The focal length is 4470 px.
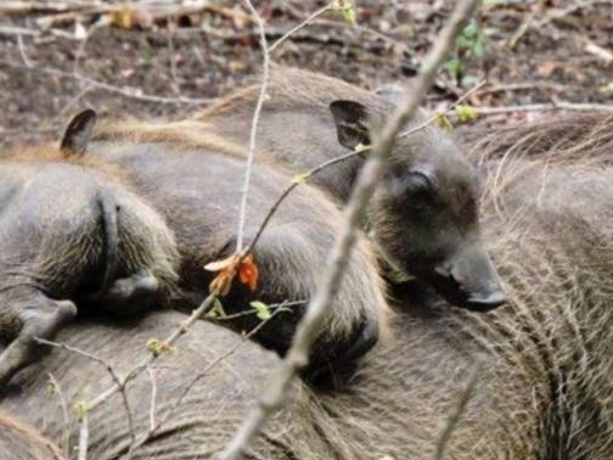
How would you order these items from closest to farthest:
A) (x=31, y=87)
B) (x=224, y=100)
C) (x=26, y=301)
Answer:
1. (x=26, y=301)
2. (x=224, y=100)
3. (x=31, y=87)

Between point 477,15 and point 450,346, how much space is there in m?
7.41

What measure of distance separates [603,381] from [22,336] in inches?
65.9

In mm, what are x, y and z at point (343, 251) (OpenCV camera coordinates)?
(38, 22, 4533)

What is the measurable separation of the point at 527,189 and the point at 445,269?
0.65 meters

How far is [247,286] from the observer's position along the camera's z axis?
8.39 metres

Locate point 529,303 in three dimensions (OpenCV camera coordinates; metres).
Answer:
(0.47, 0.15, 9.40)

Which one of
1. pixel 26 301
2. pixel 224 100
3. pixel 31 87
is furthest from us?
pixel 31 87

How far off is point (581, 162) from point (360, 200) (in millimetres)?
5348

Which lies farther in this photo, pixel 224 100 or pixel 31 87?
pixel 31 87

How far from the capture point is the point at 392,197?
9165mm

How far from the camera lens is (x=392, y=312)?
30.4 ft

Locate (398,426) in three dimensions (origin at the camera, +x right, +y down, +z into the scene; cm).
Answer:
(18, 39, 899)

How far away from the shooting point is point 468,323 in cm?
934

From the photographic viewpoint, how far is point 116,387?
26.8 ft

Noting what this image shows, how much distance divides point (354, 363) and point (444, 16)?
8.29m

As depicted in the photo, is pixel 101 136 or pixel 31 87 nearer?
pixel 101 136

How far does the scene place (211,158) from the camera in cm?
876

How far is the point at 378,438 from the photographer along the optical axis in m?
8.92

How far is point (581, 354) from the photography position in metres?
9.35

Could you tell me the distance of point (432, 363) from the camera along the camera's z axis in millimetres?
9180

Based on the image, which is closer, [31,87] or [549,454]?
[549,454]

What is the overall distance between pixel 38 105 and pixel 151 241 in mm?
7033
